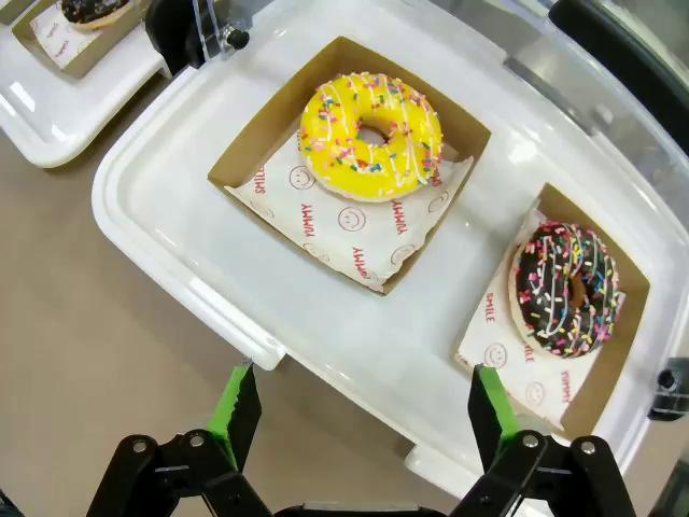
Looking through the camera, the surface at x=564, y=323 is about two hundred eighteen millimetres away.
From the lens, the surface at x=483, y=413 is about one hundred fourteen millimetres away.
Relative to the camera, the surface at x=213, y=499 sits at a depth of seventy-one millimetres.
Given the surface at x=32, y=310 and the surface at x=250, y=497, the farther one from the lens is the surface at x=32, y=310.
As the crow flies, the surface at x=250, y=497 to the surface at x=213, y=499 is eight millimetres.
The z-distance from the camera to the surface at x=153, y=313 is two hundred thirty-seven millimetres.
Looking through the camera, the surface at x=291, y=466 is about two hundred thirty millimetres away.
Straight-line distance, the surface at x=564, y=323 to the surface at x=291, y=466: one hundred ninety-eight millimetres.
